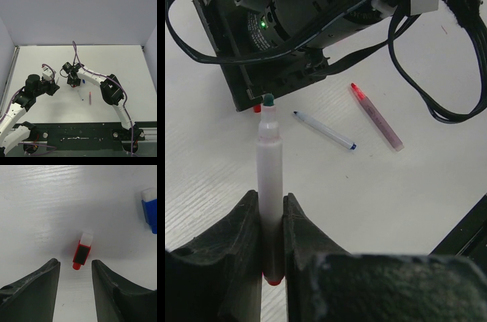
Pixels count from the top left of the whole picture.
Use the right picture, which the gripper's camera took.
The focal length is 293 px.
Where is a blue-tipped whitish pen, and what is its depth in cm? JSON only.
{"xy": [324, 130], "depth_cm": 35.5}
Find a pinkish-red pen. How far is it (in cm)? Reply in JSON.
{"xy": [378, 117], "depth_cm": 37.1}
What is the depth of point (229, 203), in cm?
31.9
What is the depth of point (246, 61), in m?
0.223
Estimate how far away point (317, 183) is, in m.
0.343
